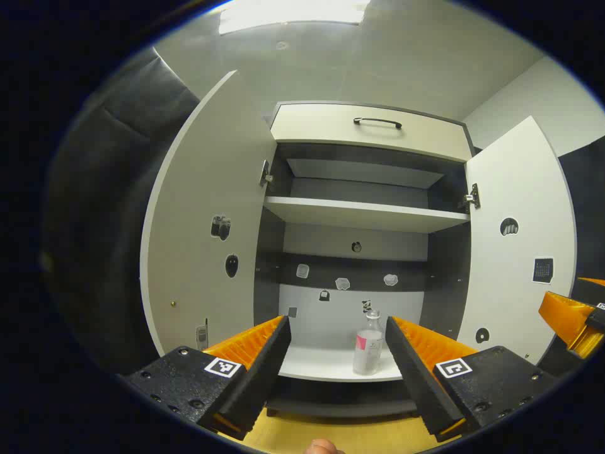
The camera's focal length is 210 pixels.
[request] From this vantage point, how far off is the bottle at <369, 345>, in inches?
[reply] roughly 13.0 inches
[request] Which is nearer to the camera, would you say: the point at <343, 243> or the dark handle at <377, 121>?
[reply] the dark handle at <377, 121>
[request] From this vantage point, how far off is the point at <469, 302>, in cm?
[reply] roughly 28.8 centimeters
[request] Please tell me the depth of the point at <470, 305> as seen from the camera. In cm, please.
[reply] roughly 28.0 centimeters
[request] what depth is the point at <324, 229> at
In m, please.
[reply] roughly 0.640 meters
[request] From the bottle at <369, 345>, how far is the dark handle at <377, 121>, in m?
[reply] roughly 0.587 meters
